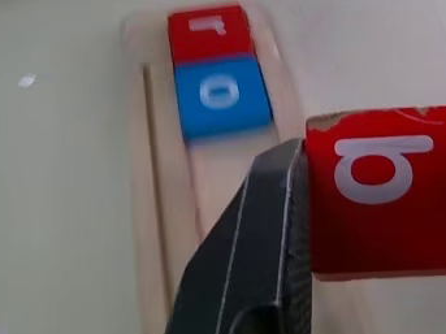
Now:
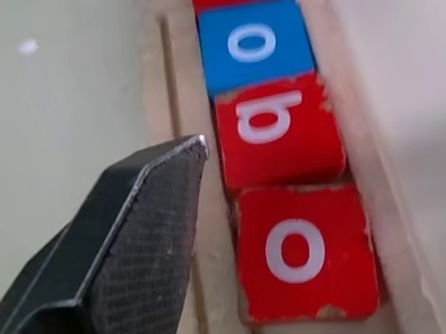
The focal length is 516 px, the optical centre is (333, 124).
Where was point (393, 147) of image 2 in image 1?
hidden
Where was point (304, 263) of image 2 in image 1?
hidden
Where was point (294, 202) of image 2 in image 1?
hidden
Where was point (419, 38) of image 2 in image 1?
[356, 94]
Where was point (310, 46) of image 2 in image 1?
[267, 97]
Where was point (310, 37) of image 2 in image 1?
[268, 89]
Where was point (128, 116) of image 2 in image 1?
[113, 149]
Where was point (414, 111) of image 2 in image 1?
hidden
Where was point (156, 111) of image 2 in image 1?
[138, 145]
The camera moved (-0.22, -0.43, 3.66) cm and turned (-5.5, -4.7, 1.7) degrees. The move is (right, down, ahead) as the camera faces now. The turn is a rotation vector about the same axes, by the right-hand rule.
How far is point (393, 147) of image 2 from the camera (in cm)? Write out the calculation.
Same point in image 1: hidden, so can't triangulate
Estimated depth: about 14.4 cm
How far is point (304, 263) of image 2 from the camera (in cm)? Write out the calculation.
Same point in image 1: hidden, so can't triangulate
Estimated depth: about 11.8 cm
